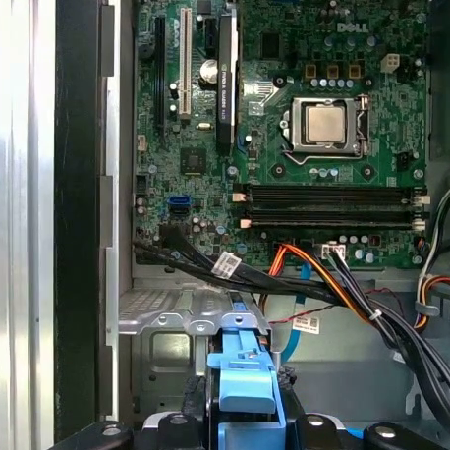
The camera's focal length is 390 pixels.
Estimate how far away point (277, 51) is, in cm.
32.2
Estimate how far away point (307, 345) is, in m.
0.35
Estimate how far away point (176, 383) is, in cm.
34.0
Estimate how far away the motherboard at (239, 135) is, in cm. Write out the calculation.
Real span ~ 24.4 cm
Edge pixels: (136, 135), (426, 135)
Span in the image = 426 - 136 = 290 px
Distance from the camera = focal length * real span / span in the image = 390 * 24.4 / 290 = 32.8 cm
